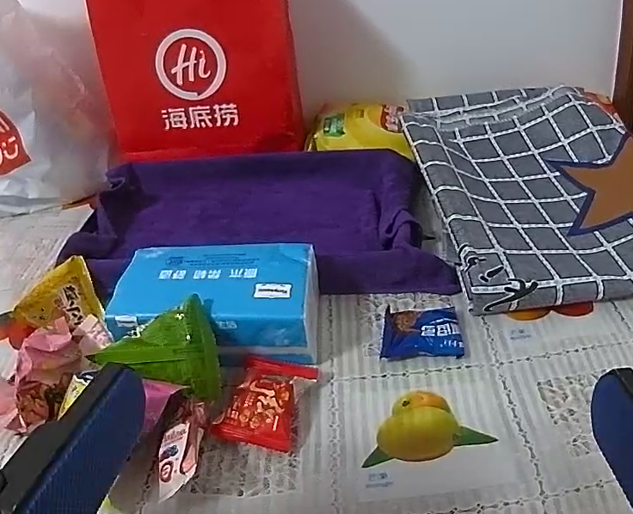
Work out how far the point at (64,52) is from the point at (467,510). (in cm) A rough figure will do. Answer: 72 cm
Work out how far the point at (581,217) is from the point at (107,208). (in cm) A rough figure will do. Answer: 50 cm
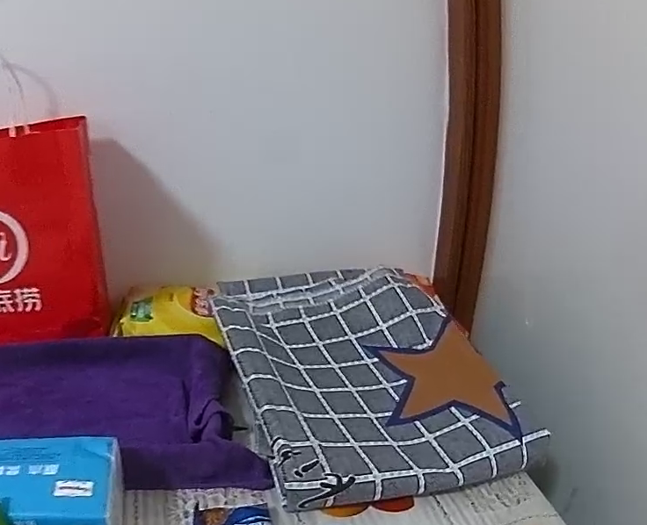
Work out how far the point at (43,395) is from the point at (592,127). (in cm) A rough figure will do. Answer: 64 cm
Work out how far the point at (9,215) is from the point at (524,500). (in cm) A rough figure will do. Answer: 56 cm
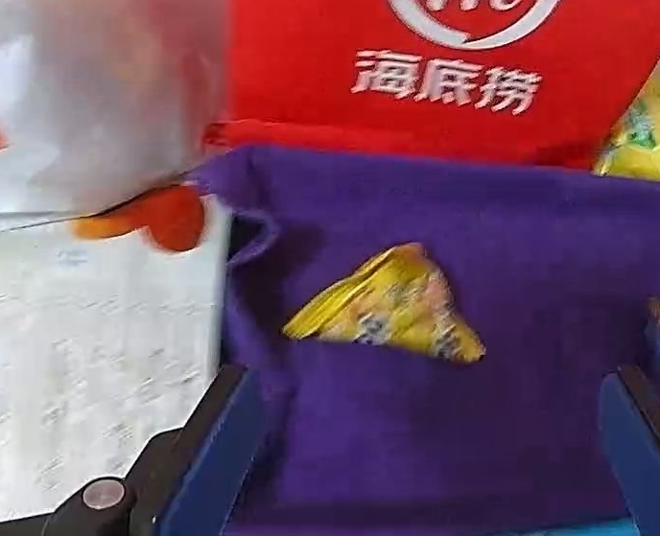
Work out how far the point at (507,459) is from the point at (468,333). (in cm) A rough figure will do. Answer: 7 cm
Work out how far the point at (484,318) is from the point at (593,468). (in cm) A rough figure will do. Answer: 10 cm
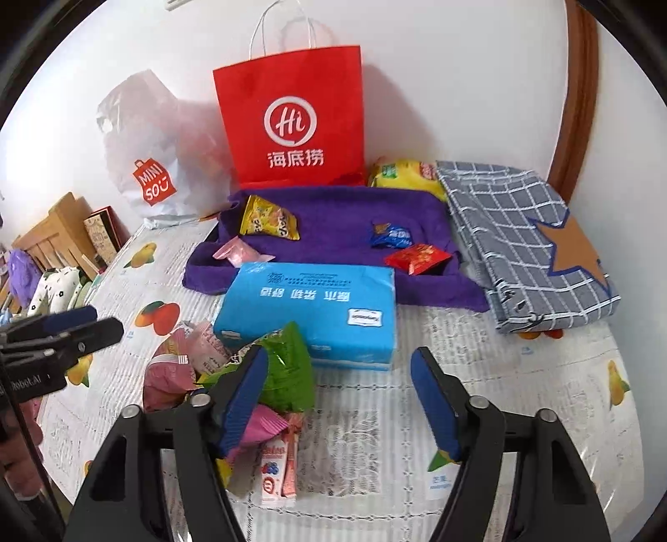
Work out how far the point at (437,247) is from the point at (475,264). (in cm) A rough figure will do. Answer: 5 cm
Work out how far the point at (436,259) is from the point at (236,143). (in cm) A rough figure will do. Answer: 36 cm
